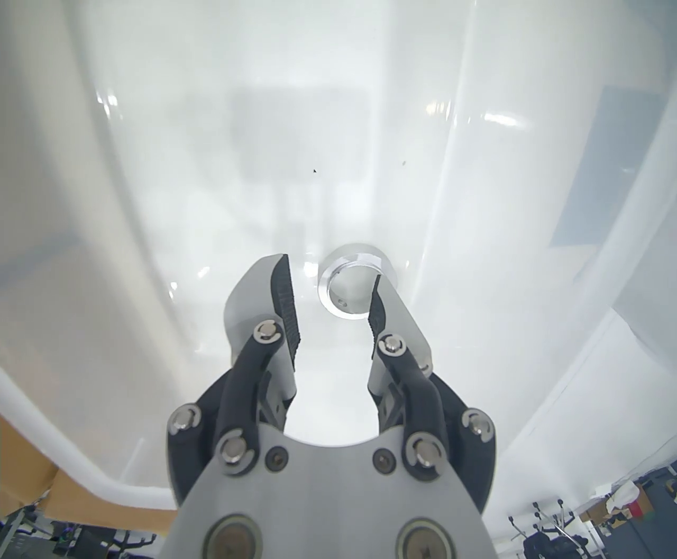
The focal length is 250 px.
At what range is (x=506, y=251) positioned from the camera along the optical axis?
164 millimetres

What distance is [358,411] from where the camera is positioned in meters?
0.252

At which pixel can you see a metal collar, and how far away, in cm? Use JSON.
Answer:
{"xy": [354, 255], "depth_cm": 14.8}

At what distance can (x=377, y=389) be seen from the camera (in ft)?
0.287

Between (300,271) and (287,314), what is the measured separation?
6.0 cm

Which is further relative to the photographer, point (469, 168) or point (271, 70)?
point (469, 168)

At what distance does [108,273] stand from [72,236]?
0.092ft

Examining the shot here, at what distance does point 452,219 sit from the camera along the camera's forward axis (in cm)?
15.1

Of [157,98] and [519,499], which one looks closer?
[157,98]

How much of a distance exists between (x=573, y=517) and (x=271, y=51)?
5222mm

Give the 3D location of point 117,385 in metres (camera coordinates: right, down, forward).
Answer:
(-0.135, 0.065, 0.154)

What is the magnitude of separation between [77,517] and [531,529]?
178.41 inches

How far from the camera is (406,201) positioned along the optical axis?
5.67 inches

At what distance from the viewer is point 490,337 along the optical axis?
8.09 inches

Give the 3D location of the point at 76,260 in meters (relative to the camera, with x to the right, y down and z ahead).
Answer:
(-0.144, -0.013, 0.136)

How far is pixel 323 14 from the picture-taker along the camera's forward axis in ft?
0.327

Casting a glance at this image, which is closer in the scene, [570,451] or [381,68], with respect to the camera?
[381,68]

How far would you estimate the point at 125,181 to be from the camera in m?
0.129
